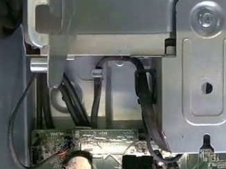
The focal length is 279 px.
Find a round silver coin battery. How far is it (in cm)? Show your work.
Location: (80, 166)
Endpoints: (63, 165), (92, 165)
Span in the image = 92 - 63 = 29 px
Real span ≈ 2.3 cm
Distance = focal length * real span / span in the image = 279 * 2.3 / 29 = 22.1 cm
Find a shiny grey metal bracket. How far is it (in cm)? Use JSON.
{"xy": [206, 91], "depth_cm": 14.8}
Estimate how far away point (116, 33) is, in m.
0.147
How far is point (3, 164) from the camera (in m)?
0.177
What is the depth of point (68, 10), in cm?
13.6
